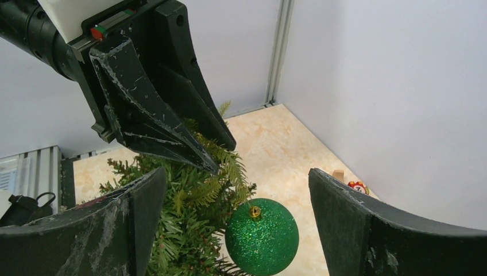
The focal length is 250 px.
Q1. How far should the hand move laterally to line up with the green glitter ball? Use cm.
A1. Right 2.0 cm

